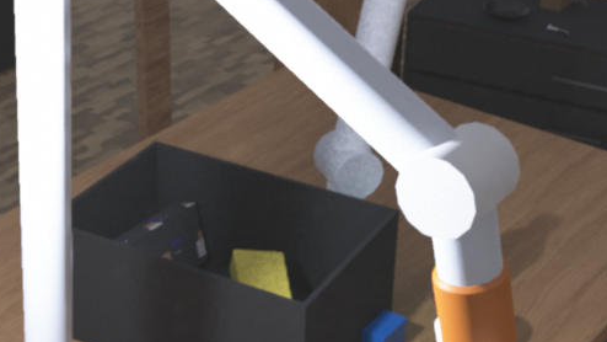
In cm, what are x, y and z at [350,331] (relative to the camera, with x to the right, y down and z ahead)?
(6.0, 20.3, 163.3)

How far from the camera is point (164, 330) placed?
1606 mm

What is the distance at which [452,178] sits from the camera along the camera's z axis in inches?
32.37

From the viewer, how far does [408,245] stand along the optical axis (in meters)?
1.93

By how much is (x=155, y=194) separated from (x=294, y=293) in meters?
0.25

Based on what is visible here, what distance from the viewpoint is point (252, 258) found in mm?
1701

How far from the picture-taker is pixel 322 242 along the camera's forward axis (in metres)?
1.76

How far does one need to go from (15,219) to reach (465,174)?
4.156 feet

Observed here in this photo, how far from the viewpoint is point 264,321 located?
1.52 m

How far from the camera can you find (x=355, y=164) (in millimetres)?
1793

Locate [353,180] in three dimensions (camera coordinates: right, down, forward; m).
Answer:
(0.069, 0.013, 1.804)

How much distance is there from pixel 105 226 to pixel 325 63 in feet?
3.10

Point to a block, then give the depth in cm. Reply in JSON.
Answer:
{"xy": [382, 337], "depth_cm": 164.6}

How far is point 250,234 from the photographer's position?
5.946 ft
